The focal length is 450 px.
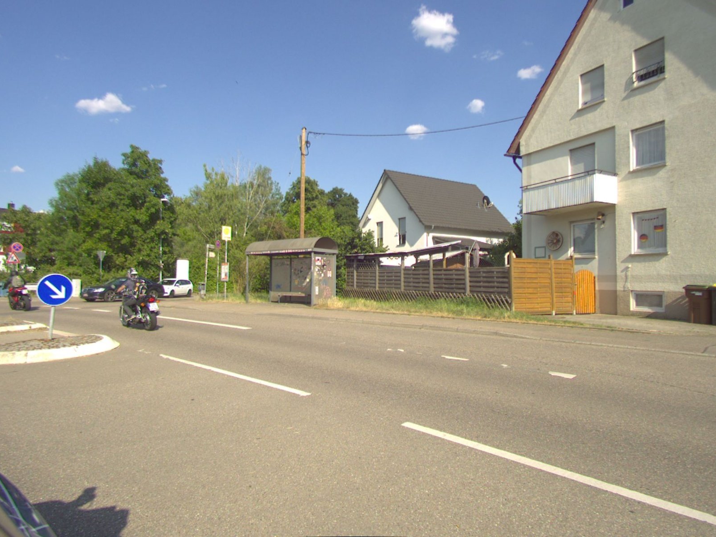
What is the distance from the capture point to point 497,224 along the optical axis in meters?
38.5

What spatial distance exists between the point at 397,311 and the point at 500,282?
3.57 metres

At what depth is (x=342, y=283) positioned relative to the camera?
22923 mm

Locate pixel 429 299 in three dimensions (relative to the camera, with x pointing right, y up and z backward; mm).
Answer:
(2766, -1172, -17310)

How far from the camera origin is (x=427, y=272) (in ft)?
58.0

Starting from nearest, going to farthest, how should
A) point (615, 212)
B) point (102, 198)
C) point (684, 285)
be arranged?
point (684, 285) → point (615, 212) → point (102, 198)

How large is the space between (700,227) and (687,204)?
74 centimetres

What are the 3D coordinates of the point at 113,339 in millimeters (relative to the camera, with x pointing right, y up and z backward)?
(-5666, -1607, -10357)

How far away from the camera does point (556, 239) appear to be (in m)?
17.4

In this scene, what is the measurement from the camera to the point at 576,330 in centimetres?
1102

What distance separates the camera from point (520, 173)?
19251 mm

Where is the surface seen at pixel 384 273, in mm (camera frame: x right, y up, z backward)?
(1198, -212, -20061)

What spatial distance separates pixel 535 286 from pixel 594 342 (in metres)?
5.51

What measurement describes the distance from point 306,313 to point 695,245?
1233 centimetres

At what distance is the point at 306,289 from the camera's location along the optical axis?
1925 centimetres

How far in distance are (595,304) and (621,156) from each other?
16.3 feet

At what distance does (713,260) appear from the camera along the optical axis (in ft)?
41.4

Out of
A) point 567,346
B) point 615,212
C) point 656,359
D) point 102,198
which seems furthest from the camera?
point 102,198

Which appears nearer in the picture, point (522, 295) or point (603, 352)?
point (603, 352)

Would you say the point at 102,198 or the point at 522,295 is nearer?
the point at 522,295

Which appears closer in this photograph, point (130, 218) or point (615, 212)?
point (615, 212)

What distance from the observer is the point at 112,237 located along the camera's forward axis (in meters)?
35.0

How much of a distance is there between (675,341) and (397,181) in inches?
1160
